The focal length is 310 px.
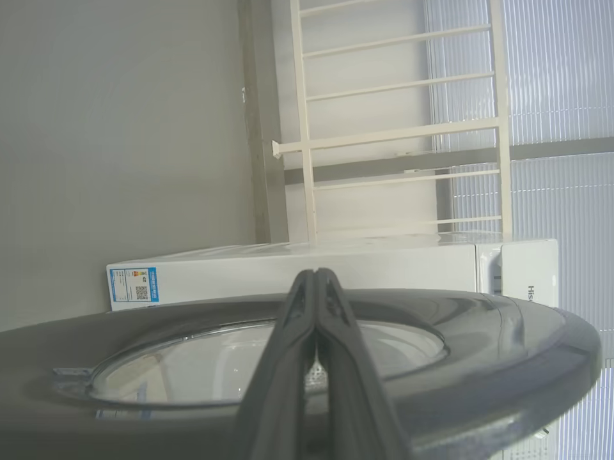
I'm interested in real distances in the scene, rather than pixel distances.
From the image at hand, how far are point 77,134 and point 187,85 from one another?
1.270ft

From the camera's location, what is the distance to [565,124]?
1184 millimetres

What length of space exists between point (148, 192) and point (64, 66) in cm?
27.4

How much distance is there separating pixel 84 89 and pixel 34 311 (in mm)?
398

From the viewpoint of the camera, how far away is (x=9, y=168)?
1.525 ft

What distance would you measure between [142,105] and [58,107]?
18.5 centimetres

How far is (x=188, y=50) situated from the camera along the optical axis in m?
0.872

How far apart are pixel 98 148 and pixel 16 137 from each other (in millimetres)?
141

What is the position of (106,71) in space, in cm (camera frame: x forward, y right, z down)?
(61.9, -40.2, -31.8)

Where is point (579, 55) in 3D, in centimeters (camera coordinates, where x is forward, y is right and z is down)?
(114.6, 112.5, -72.1)

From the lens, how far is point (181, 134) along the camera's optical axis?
832 millimetres

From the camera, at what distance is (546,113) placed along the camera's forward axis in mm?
1188

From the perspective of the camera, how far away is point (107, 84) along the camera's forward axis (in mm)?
626

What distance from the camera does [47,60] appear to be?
1.697 feet

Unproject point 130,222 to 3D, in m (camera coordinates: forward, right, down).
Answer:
(0.662, -0.367, -0.015)

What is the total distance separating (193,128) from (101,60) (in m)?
0.288

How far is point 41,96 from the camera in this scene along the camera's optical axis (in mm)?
510

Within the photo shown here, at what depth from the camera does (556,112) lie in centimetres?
118.5
